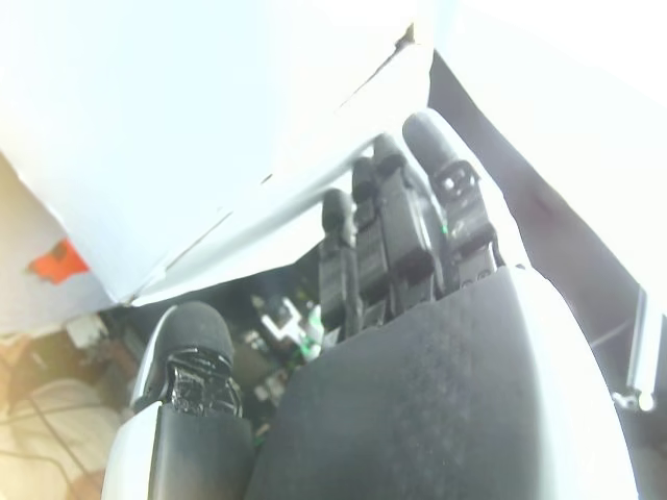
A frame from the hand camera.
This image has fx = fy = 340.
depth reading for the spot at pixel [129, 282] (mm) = 120
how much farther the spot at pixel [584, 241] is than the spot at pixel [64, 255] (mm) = 74
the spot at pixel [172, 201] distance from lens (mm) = 110
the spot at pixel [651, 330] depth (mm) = 392
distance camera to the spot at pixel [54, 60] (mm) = 113
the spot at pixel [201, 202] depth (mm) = 108
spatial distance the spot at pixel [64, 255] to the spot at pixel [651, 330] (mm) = 645
